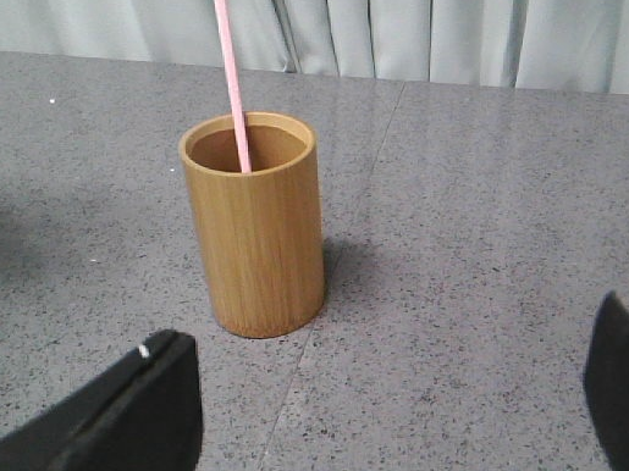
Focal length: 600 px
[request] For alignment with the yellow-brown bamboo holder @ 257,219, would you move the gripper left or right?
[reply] left
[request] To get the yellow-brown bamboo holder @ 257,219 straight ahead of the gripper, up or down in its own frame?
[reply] down
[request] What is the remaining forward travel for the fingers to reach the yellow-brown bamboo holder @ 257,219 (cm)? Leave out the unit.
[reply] 22.5
